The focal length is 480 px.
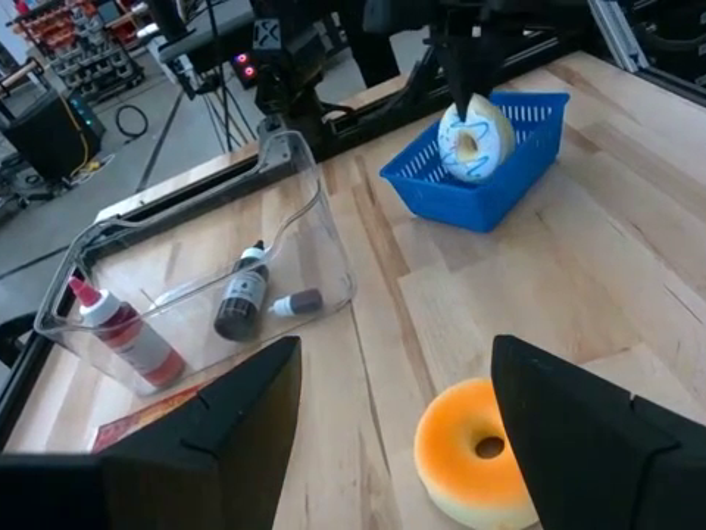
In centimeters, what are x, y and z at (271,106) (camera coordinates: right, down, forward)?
(-10.1, -19.5, 58.9)

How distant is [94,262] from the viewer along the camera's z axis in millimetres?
658

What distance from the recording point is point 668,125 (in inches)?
16.92

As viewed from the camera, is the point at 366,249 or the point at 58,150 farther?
the point at 58,150

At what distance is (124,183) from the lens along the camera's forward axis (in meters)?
3.57

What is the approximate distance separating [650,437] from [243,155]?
734mm

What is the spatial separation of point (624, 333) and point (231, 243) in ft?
1.39

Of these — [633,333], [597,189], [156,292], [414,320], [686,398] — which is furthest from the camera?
[156,292]

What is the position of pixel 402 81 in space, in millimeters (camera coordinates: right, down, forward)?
(75, -278, 724)

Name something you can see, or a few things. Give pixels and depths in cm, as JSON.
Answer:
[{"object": "orange doughnut", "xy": [477, 449], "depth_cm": 26.1}]

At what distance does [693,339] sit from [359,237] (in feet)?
0.96

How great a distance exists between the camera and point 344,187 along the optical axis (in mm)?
568

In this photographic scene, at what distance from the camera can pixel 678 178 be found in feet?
1.24

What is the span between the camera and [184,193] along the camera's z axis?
0.70 meters

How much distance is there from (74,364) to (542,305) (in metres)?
0.47

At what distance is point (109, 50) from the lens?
17.223 ft

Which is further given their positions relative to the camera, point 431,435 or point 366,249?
point 366,249

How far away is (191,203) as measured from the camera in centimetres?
65.4
